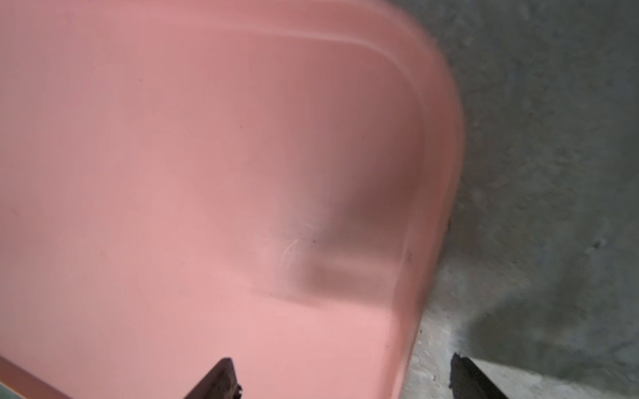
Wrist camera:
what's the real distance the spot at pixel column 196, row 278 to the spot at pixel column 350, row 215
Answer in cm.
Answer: approx 7.7 centimetres
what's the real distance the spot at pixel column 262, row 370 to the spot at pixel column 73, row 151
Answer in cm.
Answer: approx 12.3 centimetres
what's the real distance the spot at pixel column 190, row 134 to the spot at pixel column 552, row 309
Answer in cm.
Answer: approx 12.7 centimetres
